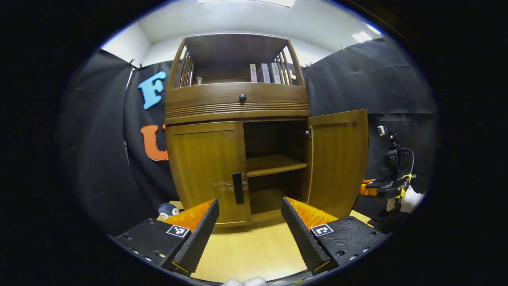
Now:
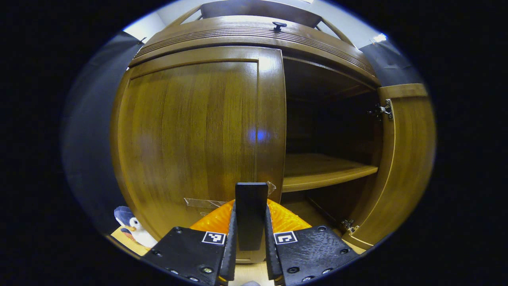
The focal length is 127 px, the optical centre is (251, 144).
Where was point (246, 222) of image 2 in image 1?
[237, 186]
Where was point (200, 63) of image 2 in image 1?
[212, 131]
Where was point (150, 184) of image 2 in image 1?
[198, 180]
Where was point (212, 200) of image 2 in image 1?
[224, 181]
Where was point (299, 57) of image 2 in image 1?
[253, 120]
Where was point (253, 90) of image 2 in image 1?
[234, 143]
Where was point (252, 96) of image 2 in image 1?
[234, 145]
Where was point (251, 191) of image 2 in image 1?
[237, 175]
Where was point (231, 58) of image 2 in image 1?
[224, 129]
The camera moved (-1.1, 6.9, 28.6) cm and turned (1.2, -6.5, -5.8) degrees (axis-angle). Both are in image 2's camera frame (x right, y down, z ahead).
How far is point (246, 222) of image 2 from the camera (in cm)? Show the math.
In image 1: (237, 186)
Lens distortion: too large to triangulate
Depth by eye ≈ 11.3 cm
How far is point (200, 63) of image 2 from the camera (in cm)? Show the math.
In image 1: (212, 131)
Lens distortion: too large to triangulate
Depth by eye ≈ 12.1 cm
